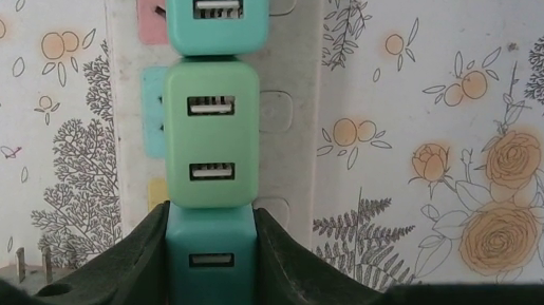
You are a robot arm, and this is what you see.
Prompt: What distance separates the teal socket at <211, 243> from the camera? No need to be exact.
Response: Depth: 4 inches.

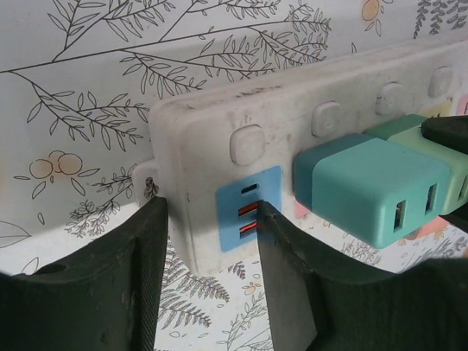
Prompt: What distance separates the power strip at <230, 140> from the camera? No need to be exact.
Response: Depth: 5 inches.

